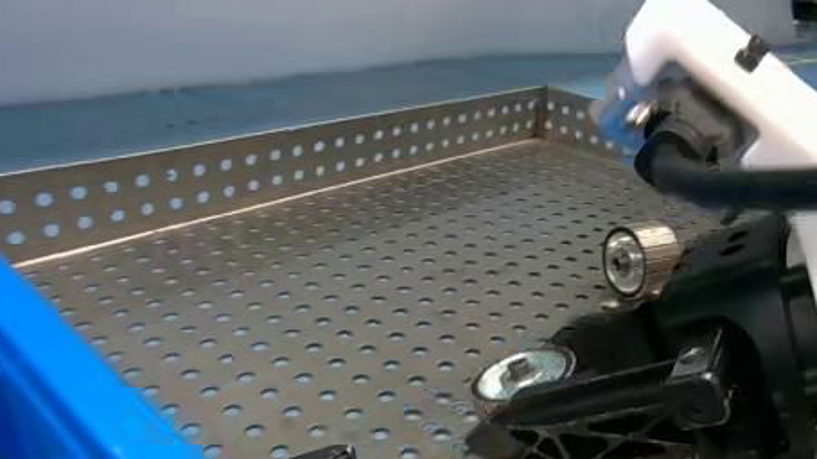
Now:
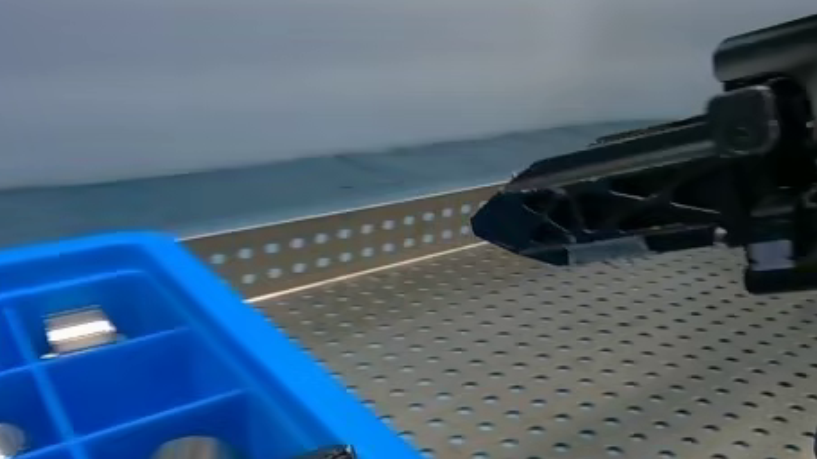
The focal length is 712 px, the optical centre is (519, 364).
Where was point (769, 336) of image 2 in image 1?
hidden
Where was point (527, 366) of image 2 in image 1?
[382, 324]
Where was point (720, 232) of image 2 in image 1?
moved
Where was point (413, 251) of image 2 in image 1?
[257, 196]
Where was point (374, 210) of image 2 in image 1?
[203, 148]
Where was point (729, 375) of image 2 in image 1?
hidden
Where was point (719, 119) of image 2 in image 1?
moved
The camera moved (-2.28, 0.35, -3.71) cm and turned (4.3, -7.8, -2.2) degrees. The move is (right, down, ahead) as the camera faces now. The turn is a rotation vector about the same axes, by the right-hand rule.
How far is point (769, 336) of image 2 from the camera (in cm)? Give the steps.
In image 1: hidden, so can't triangulate
Estimated depth ≈ 42.8 cm
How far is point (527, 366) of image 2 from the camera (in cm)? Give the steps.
In image 1: (382, 324)
Lens distortion: small
Without the rotation = (382, 324) rotated by (-4.3, 7.8, 2.2) degrees = (481, 374)
Shift in x = 481 − 527 = -46 px
Pixels from centre = 481 − 519 = -38 px
Depth = (focal length × move right − pixels from centre × move ahead) ÷ shift = (712 × (-2.28) − (-38) × (-3.71)) ÷ (-46) = (-1623.36 − 140.98) ÷ (-46) = -1764.34 ÷ (-46) = 38.4 cm
